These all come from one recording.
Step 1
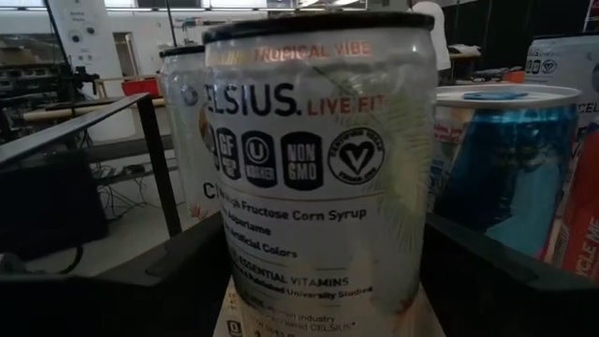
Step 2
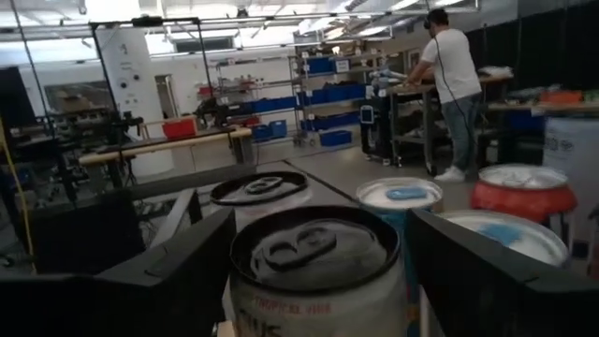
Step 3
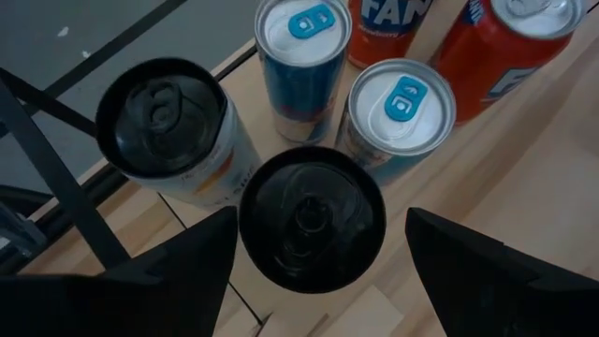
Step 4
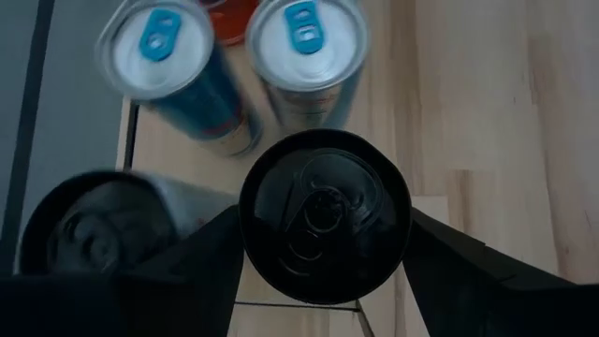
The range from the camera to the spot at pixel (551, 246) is 10.8 in.
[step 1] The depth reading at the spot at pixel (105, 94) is 83.2 in.
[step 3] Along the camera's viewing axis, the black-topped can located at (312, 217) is 4.4 in out.
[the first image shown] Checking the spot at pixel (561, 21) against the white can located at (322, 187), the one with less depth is the white can located at (322, 187).
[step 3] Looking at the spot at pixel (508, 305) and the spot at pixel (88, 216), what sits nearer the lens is the spot at pixel (508, 305).
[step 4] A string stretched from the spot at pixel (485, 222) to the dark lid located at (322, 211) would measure 10.0 in.
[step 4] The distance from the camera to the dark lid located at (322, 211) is 3.6 in.
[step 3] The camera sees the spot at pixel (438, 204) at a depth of 12.2 in.
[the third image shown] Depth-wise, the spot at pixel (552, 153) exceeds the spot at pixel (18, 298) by 11.4 in.
